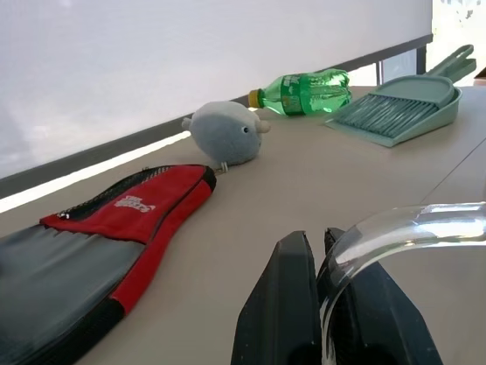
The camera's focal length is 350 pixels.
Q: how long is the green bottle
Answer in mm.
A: 163
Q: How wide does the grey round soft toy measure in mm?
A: 82
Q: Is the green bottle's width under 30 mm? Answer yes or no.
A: no
